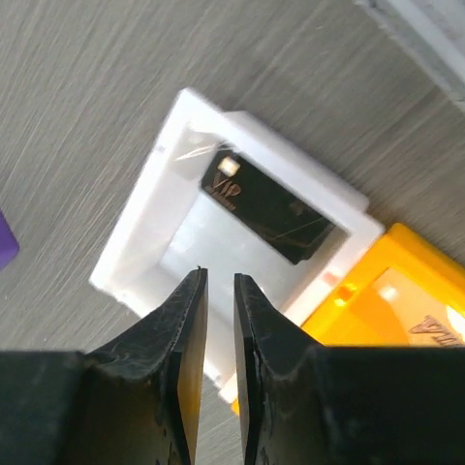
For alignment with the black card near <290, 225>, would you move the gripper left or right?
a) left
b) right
b
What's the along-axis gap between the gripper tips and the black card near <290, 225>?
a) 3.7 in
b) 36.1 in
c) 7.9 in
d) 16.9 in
a
